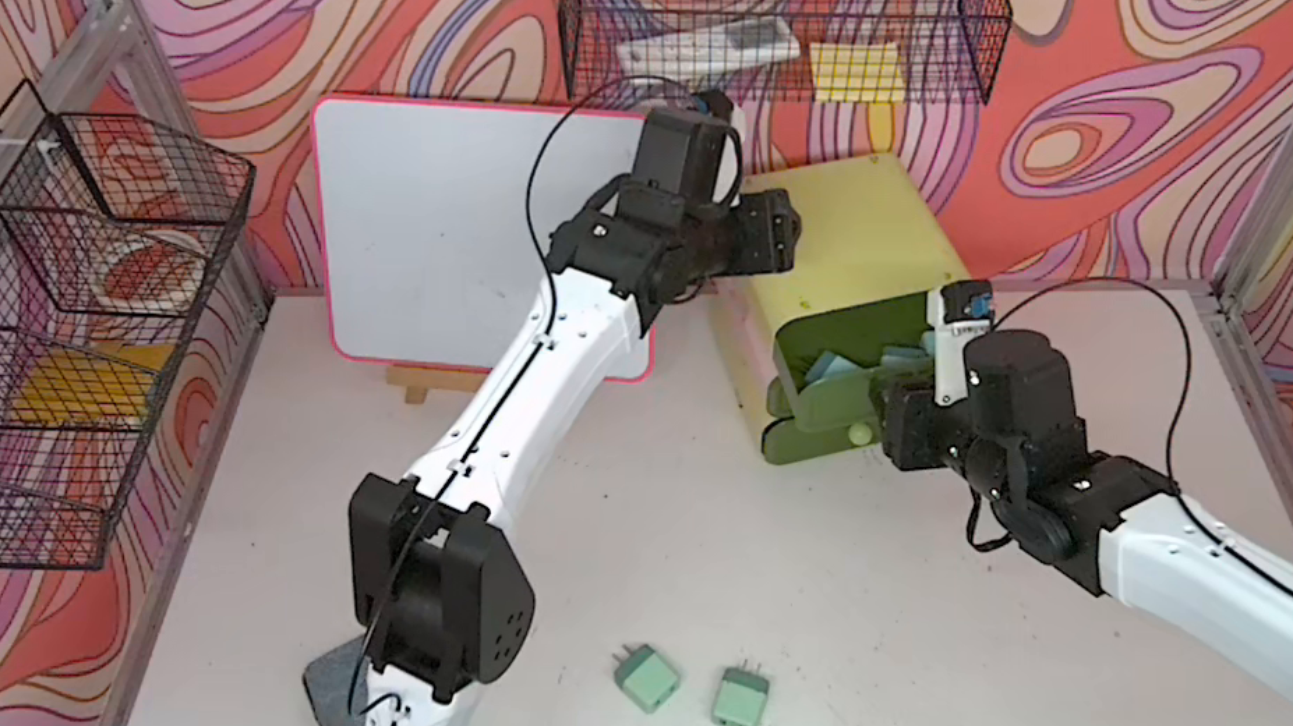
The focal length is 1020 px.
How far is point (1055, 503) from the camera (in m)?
0.627
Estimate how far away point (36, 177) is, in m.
0.812
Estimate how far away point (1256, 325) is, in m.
1.233
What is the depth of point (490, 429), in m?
0.595
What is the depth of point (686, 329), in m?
1.176
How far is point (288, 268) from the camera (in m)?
1.232
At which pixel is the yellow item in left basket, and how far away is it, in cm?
(62, 385), 72.7 cm
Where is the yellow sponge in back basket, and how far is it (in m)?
(878, 68), 0.927 m
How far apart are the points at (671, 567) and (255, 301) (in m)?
0.622
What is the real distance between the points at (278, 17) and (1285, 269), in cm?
111.3
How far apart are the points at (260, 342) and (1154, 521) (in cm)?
100.5
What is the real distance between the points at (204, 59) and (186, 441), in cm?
40.2
